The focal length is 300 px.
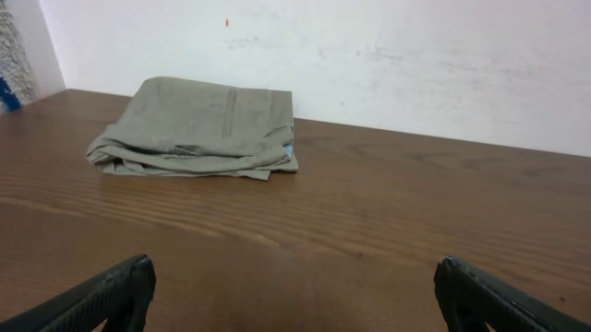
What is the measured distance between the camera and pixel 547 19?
1.588ft

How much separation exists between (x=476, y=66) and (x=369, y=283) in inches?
17.92

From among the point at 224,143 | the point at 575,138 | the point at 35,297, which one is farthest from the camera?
the point at 575,138

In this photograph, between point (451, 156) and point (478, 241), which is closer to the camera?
point (478, 241)

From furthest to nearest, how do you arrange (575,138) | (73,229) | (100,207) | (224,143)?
(575,138), (224,143), (100,207), (73,229)

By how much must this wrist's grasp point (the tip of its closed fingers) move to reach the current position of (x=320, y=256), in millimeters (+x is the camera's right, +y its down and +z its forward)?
(25, 61, 220)

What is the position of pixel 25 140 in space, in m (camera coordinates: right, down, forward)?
(-0.415, -0.040, 0.452)

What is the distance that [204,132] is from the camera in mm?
478

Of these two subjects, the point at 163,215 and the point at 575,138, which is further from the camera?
the point at 575,138

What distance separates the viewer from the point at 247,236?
13.02 inches

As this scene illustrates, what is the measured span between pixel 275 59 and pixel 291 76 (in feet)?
0.14

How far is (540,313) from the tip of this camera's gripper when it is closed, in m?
0.06

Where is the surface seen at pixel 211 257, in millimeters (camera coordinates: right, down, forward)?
(-87, 91, 300)

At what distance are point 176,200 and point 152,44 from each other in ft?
1.20

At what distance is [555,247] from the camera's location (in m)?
0.36

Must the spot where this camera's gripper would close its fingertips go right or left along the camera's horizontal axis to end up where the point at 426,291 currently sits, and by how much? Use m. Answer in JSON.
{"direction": "right", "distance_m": 0.126}

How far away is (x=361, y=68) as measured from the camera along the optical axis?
555 millimetres

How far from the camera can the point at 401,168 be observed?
1.601 ft

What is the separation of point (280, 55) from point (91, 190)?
1.230 ft

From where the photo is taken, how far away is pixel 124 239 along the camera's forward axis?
30.9cm

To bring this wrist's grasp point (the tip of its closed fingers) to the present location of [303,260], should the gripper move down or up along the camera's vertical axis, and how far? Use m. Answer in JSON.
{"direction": "down", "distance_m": 0.063}

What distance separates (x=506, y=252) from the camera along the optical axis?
34.7 centimetres

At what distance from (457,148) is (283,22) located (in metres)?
0.40

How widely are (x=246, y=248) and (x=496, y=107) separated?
54.1 cm

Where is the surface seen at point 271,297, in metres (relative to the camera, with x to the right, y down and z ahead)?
(-0.024, 0.118, 0.270)

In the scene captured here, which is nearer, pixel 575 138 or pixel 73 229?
pixel 73 229

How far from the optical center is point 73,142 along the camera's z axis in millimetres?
460
